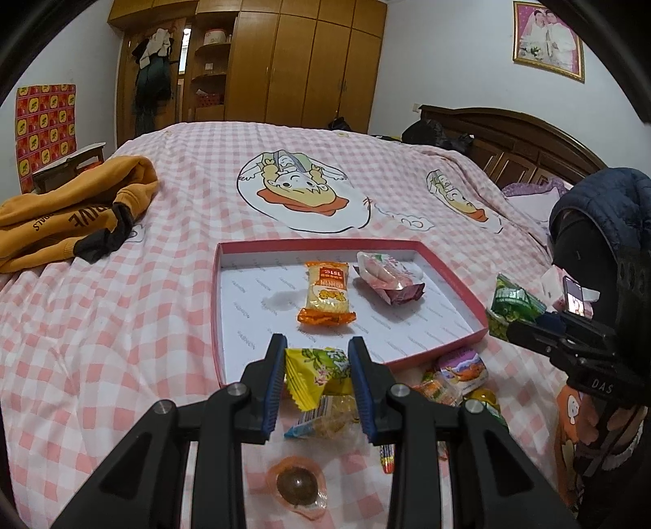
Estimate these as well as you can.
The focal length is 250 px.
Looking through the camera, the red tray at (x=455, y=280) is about 28.9 cm away.
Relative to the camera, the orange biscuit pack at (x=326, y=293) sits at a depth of 23.4 cm.
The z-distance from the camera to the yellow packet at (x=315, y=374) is 11.5 cm.
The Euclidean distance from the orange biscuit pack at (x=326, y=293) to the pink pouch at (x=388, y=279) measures 6.8 cm.
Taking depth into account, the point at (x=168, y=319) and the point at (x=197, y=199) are 29.5 cm apart.
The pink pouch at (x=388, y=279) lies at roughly 25.0 cm from the camera.
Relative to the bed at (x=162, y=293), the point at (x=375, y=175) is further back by 42.9 cm.
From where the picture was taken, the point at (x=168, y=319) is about 19.1 cm away.
